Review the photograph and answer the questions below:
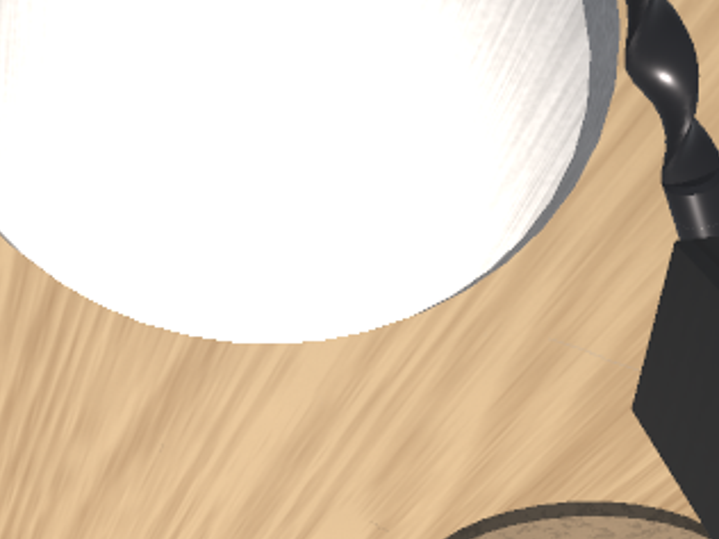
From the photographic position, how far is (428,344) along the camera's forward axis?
0.571 feet

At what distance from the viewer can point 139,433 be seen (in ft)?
0.640

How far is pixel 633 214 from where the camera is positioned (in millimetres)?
151

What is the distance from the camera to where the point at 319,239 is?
107 mm

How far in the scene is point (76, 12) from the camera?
84mm

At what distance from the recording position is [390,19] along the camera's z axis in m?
0.086

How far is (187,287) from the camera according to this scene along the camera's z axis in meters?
0.113

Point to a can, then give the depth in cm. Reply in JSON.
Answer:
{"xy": [258, 53], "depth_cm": 8.8}

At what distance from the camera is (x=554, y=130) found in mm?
96
